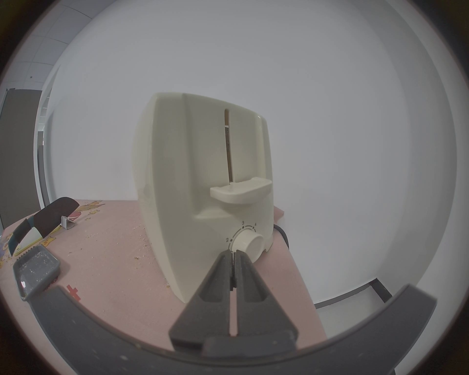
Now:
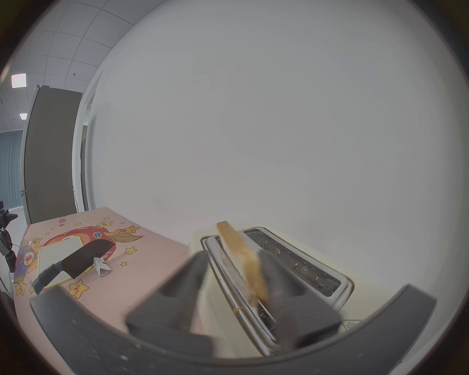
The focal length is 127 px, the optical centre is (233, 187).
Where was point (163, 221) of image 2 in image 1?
[122, 184]
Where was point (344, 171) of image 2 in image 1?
[256, 106]
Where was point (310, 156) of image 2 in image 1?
[228, 100]
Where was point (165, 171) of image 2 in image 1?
[121, 137]
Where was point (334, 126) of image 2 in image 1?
[246, 78]
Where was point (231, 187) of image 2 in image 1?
hidden
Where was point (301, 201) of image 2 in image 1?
hidden
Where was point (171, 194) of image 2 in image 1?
[127, 155]
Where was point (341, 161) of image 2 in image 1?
[253, 100]
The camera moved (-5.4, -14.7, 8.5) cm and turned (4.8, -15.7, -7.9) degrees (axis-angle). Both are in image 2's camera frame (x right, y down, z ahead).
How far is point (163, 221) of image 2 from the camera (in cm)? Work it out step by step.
Match in image 1: (122, 184)
Lens distortion: too large to triangulate
Estimated depth ≈ 40.3 cm
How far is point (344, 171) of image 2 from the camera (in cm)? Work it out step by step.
Match in image 1: (256, 106)
Lens distortion: too large to triangulate
Estimated depth ≈ 20.9 cm
